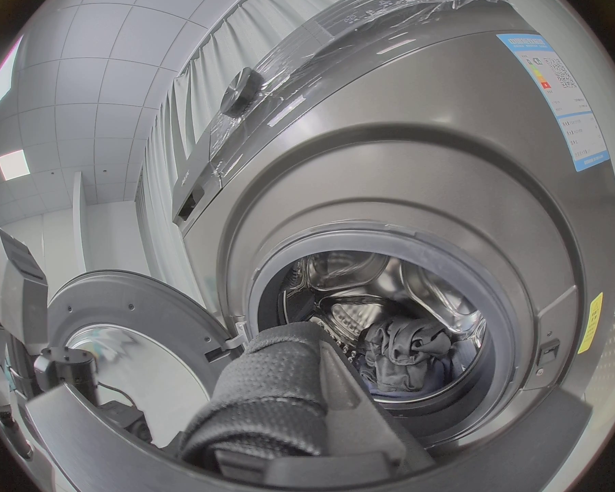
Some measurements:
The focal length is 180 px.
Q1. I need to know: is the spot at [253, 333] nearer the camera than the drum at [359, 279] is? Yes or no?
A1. Yes

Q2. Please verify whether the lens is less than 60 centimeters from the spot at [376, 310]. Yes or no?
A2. Yes

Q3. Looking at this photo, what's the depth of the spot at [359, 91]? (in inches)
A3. Roughly 4.2 inches

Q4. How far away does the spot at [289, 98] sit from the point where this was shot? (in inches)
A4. Roughly 5.4 inches

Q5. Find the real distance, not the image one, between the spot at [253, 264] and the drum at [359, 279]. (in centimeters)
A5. Roughly 30.9 centimeters

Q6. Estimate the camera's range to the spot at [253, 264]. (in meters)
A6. Roughly 0.229 meters

